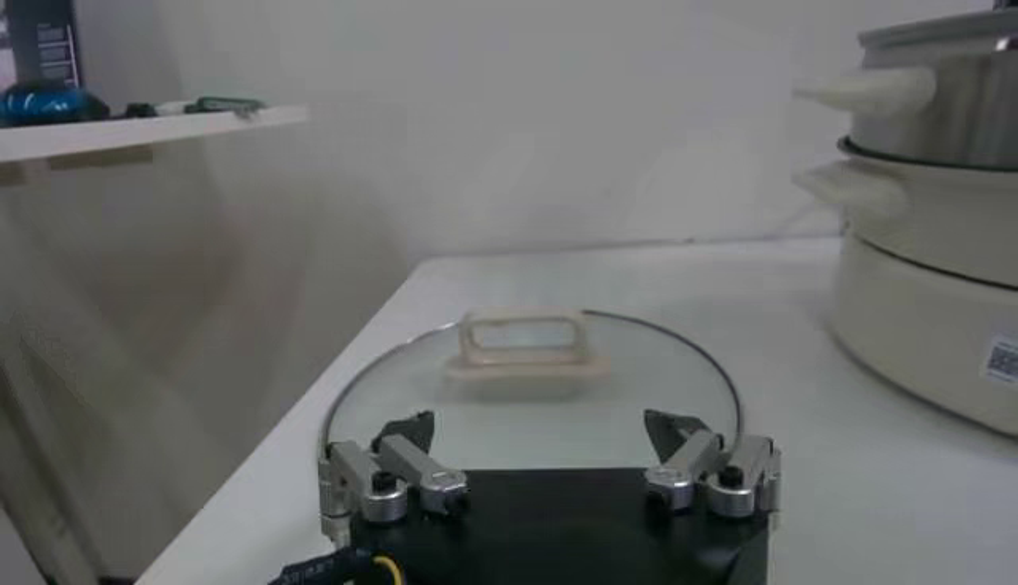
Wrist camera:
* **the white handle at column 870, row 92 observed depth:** 11.4 inches
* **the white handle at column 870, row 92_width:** 1.0 inches
